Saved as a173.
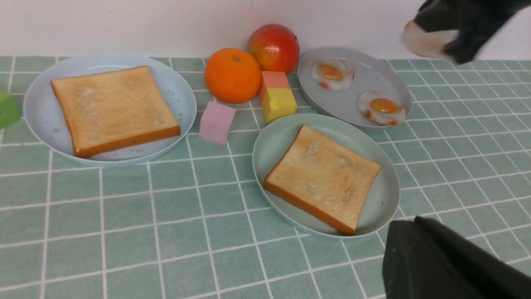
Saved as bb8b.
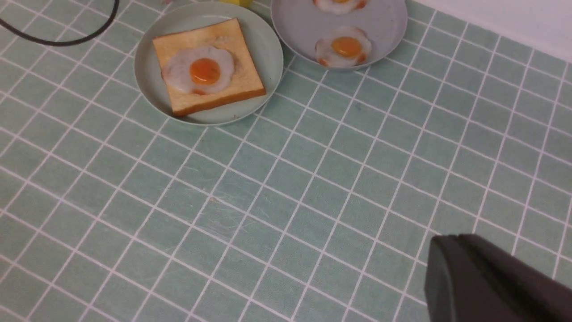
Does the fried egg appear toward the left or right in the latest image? left
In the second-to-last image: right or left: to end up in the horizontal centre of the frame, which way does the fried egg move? left
